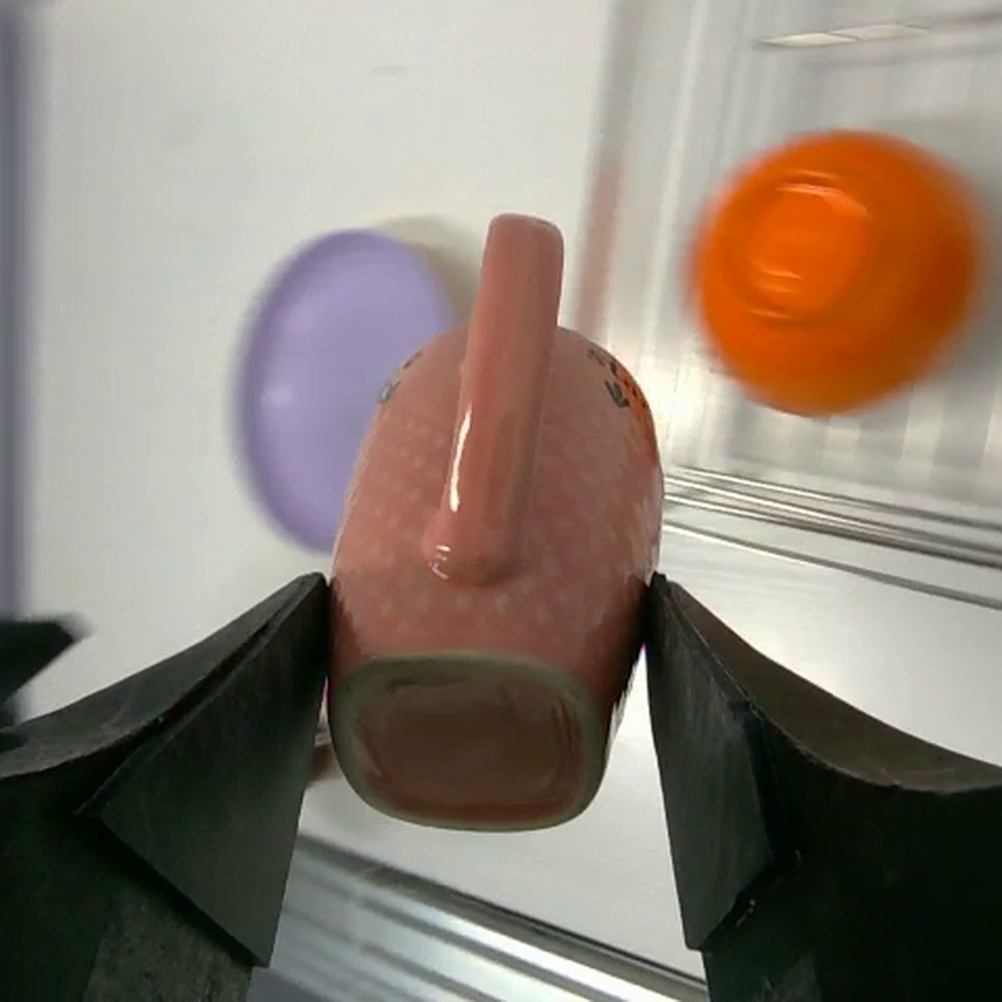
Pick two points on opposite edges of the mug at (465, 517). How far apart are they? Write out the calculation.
Actual span ≈ 5.5 cm
Endpoints: (349, 495), (656, 555)
Span in the image = √((656 − 349)² + (555 − 495)²) = 313 px
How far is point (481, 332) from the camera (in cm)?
13.4
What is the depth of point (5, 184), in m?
0.807
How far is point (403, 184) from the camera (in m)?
0.522
